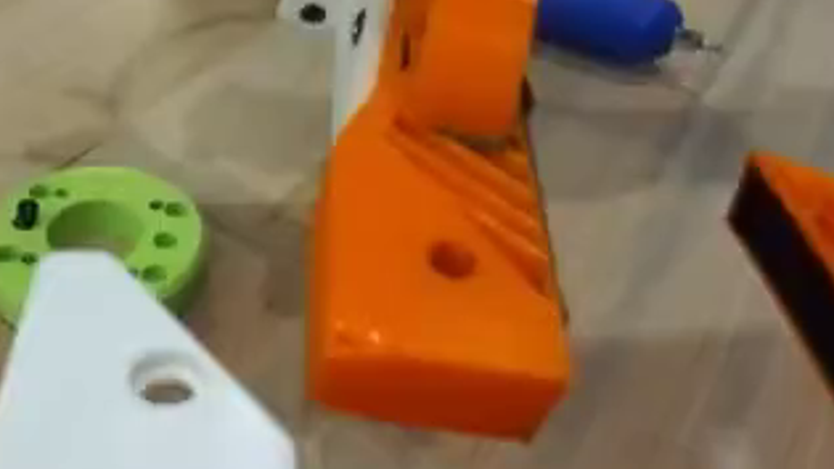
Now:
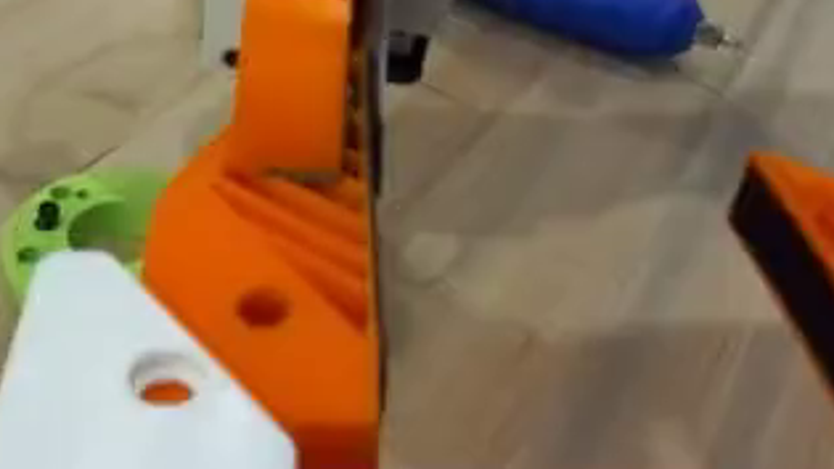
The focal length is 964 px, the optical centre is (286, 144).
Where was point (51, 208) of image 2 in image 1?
[30, 206]
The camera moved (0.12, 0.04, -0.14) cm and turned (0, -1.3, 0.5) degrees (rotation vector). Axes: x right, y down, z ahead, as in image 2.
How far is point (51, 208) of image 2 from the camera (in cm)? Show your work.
Same point in image 1: (30, 206)
Lens distortion: small
With the camera's turn undone = (30, 206) rotated by (0, 1.3, -0.5) degrees = (54, 208)
Shift in x = 54 - 51 = 3 px, too small to triangulate
Depth by eye ≈ 39.9 cm
